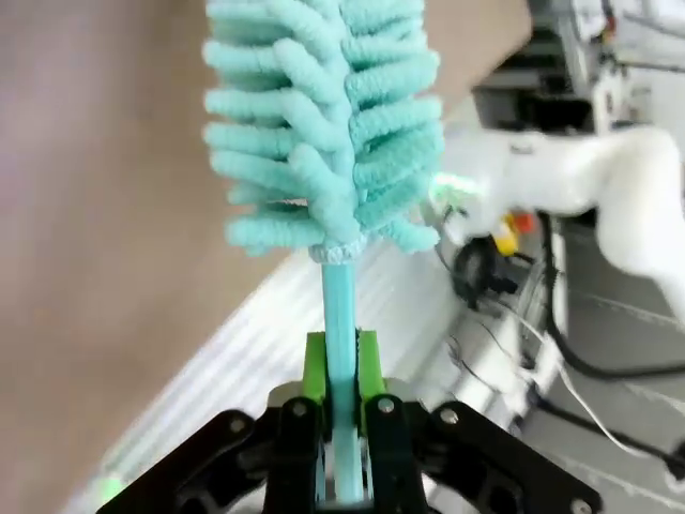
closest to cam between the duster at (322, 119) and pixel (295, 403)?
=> the duster at (322, 119)
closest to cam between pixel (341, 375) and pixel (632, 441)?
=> pixel (341, 375)
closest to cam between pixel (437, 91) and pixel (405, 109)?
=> pixel (405, 109)
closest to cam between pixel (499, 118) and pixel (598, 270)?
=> pixel (499, 118)
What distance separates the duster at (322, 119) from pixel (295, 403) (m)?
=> about 0.077 m
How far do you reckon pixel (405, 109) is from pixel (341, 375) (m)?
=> about 0.083 m
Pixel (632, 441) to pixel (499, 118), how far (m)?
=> about 2.165 m
